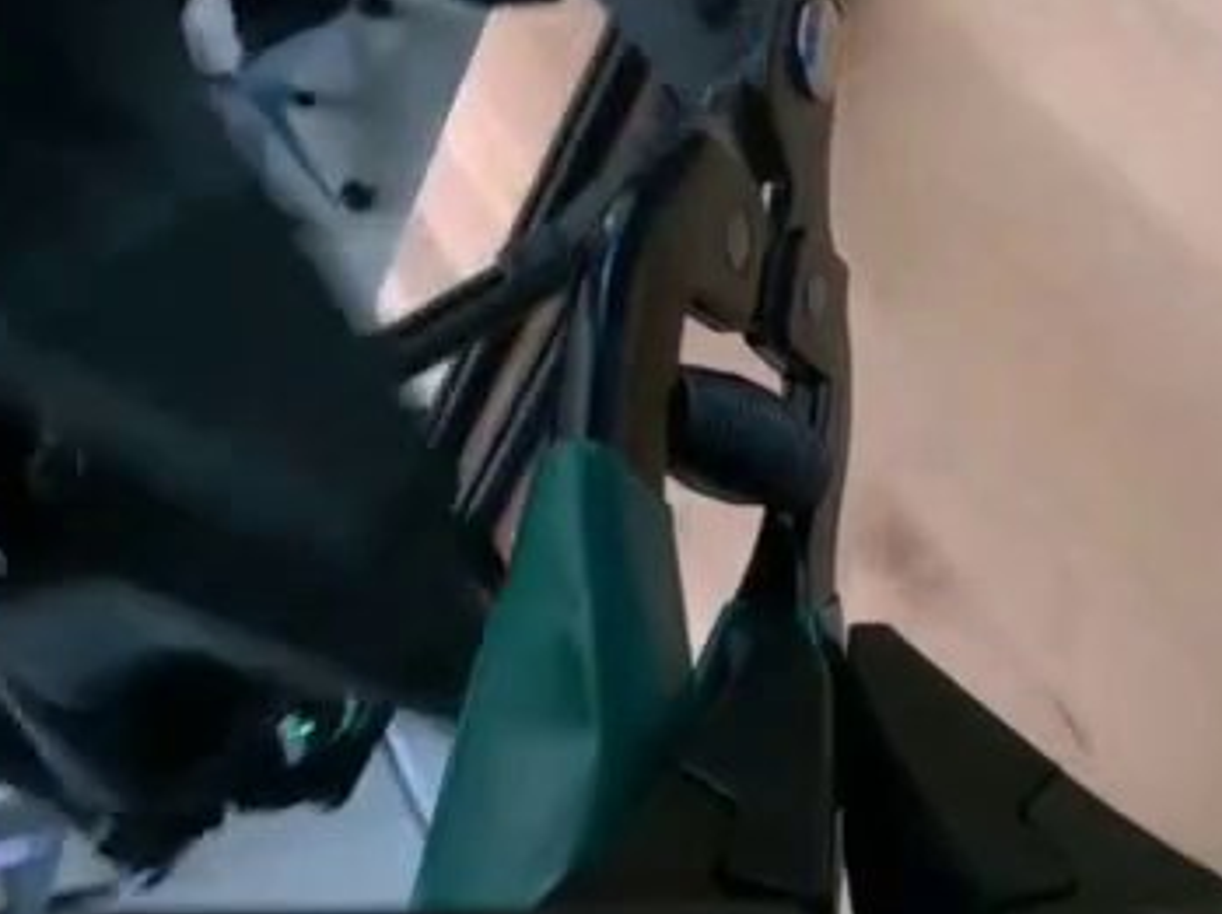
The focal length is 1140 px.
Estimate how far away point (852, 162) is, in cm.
45.0
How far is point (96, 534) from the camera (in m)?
0.136
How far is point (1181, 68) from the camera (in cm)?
35.5
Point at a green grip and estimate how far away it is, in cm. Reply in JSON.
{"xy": [579, 667], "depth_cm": 7.8}
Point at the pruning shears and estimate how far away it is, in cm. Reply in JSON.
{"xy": [737, 386], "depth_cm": 9.9}
